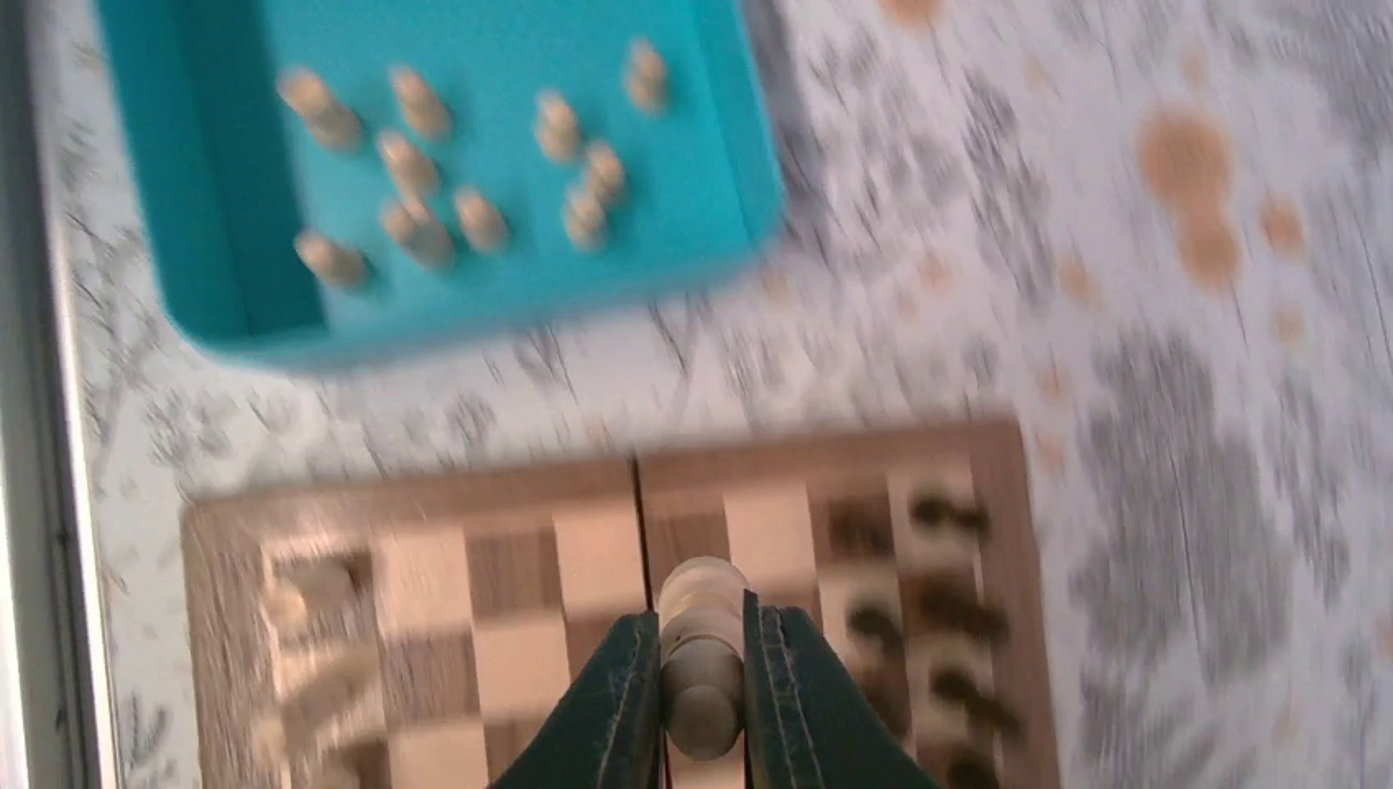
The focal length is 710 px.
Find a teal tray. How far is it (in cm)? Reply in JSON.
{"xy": [239, 181], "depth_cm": 24.9}
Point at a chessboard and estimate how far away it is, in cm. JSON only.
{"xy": [408, 604], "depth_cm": 22.8}
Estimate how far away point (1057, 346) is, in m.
0.29
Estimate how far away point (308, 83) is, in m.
0.23
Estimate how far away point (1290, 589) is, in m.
0.30
